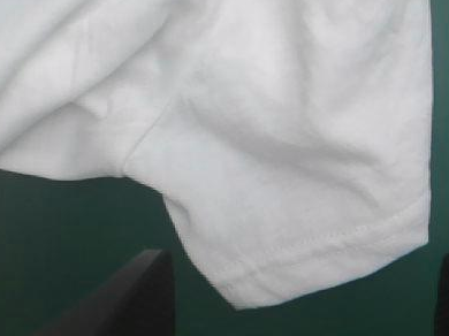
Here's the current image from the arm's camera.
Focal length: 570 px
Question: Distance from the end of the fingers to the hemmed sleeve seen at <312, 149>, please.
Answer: 8.7 cm

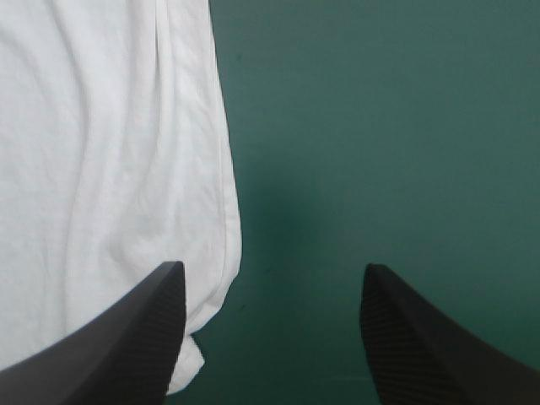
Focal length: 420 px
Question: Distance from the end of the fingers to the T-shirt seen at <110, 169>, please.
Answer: 19.3 cm

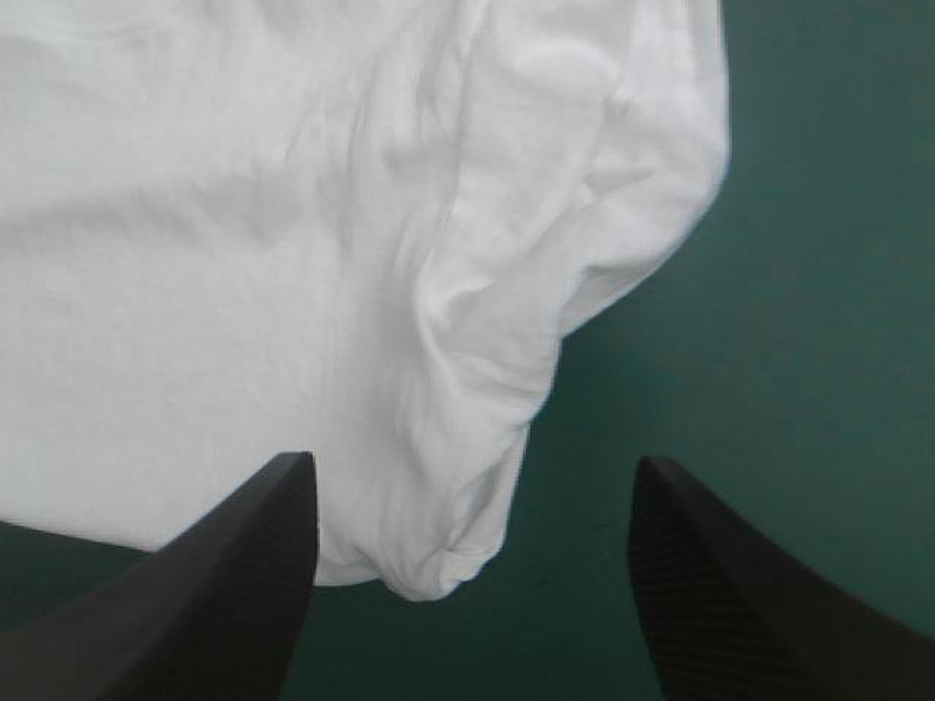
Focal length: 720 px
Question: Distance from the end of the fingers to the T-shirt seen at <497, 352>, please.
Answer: 12.6 cm

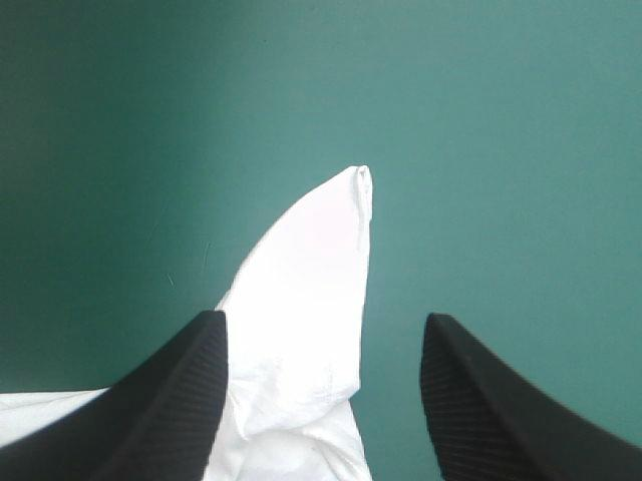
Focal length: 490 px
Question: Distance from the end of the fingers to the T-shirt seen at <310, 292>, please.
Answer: 23.1 cm

